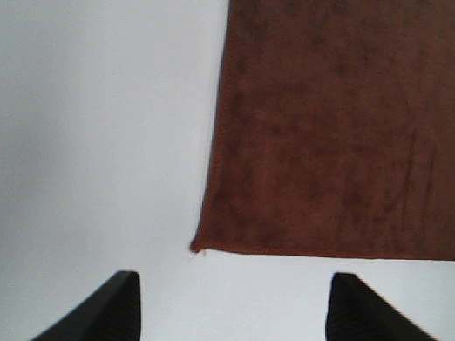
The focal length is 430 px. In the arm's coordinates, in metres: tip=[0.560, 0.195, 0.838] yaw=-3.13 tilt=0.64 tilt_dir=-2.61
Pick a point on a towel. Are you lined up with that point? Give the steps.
Towel: pixel (356, 131)
Where the gripper would land if lowered straight down: (108, 239)
Gap right in the image ≈ 0.183 m
Gap up in the image ≈ 0.064 m
Image right, in the arm's axes = (cos(yaw), sin(yaw)) = (cos(-3.13), sin(-3.13)) = (-1.000, -0.012)
Image up, in the arm's axes = (-sin(yaw), cos(yaw)) = (0.012, -1.000)
Move = gap right × image right + gap up × image up = 0.183 × (-1.000, -0.012) + 0.064 × (0.012, -1.000) = (-0.182, -0.066) m
Goal = tip + move = (0.560, 0.195) + (-0.182, -0.066) = (0.378, 0.129) m
Length of the move = √((-0.182)² + (-0.066)²) = 0.194 m
Lined up (within 0.02 m)? 0.194 ≥ 0.02, so no
